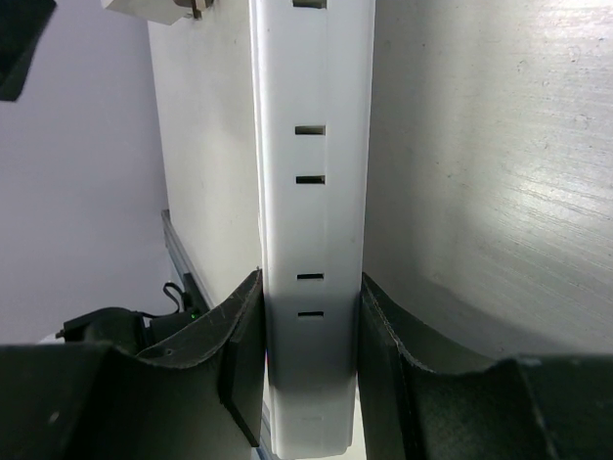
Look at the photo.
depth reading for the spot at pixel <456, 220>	118 mm
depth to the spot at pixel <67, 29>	544 mm
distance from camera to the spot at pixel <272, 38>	94 mm
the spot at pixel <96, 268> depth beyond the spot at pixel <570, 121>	610 mm
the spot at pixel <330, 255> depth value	112 mm
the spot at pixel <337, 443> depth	137 mm
